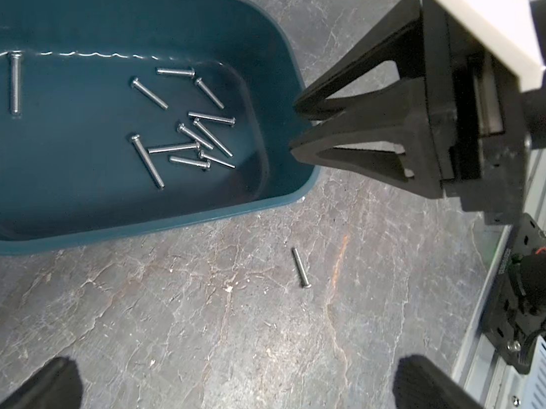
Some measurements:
So is the screw seen at column 134, row 137 left of the fingers, or right of them?
Answer: left
How much further along its pointing direction must the tool tip go to reach the level of the screw seen at column 134, row 137 (meters)? Roughly is fine.
Answer: 0.18 m
